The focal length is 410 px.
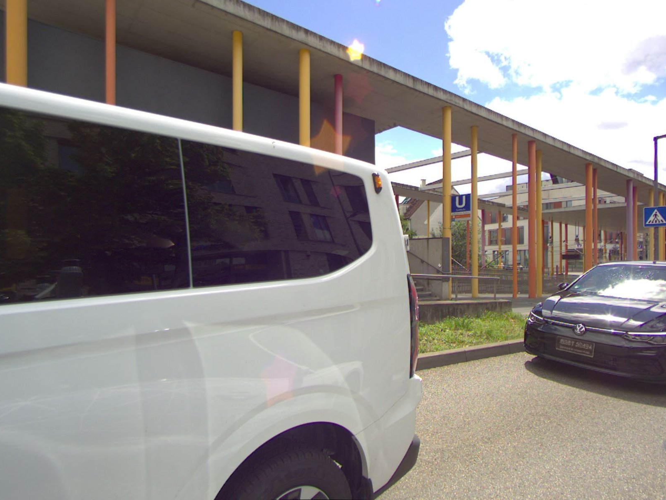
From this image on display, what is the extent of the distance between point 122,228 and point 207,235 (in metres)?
0.28

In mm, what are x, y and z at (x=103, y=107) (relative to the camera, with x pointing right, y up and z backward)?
(-648, 385, -1138)

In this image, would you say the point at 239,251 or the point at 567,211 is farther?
the point at 567,211

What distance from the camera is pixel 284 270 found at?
166cm

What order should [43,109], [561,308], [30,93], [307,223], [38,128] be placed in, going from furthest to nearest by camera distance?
[561,308]
[307,223]
[43,109]
[38,128]
[30,93]

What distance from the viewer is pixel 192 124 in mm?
1398

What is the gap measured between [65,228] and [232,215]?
1.85 feet

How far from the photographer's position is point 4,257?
1089 mm

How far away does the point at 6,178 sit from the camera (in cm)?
110

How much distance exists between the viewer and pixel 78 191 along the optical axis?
122cm

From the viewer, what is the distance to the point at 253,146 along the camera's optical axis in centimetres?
168

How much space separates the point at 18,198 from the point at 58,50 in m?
0.45

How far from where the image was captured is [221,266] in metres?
1.51

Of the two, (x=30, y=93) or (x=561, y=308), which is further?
(x=561, y=308)

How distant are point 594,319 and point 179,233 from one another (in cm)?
511

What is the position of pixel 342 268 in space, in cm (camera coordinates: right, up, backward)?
(4, -8, -171)

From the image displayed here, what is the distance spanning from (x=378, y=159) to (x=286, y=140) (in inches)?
22.7

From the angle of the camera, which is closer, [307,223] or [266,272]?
[266,272]

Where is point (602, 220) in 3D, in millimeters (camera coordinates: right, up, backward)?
(31502, 3329, -49193)

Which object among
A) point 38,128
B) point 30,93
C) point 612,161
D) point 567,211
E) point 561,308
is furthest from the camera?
point 567,211

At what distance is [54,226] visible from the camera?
1178 mm

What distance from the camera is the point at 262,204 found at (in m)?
1.64

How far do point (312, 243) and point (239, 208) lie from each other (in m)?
0.35
